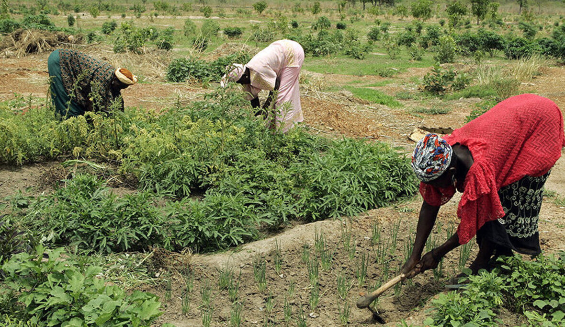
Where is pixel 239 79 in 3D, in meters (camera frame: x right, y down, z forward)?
(-0.50, -0.96, 5.63)

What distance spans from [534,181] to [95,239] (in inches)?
116

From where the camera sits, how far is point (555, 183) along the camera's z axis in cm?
536

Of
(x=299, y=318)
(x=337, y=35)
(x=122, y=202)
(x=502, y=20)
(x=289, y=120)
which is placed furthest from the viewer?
(x=502, y=20)

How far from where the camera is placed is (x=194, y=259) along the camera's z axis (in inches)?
146

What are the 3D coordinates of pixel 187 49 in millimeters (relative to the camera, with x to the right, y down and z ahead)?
(-3366, -4044, 17391)

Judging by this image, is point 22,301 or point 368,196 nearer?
point 22,301

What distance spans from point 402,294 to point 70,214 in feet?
8.26

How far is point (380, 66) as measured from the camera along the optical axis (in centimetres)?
1534

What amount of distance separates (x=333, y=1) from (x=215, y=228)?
62314 millimetres

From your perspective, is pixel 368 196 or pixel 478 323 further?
pixel 368 196

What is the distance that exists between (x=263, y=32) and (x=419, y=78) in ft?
25.6

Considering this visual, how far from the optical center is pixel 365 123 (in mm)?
7918

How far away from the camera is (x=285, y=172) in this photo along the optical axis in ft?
15.2

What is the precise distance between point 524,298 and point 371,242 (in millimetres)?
1350

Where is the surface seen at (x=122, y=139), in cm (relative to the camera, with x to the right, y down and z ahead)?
(-164, -25, 505)

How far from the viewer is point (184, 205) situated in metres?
4.07

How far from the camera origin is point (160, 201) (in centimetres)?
457

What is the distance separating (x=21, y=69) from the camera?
37.1 feet

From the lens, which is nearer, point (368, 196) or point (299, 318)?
point (299, 318)

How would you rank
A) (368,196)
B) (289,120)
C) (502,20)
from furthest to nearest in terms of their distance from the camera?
(502,20) → (289,120) → (368,196)

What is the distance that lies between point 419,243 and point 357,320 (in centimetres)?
70

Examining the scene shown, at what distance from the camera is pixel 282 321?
3.22 metres
